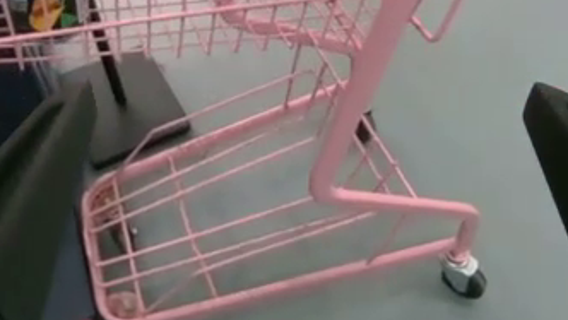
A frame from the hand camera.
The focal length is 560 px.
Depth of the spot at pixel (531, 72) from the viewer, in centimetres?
143.4
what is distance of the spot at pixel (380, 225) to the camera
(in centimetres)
109.9
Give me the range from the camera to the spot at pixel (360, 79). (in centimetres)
54.6
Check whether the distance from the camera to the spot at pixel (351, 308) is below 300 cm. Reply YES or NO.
YES
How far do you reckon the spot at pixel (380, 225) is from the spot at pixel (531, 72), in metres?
0.654
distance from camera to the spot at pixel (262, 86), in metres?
1.335
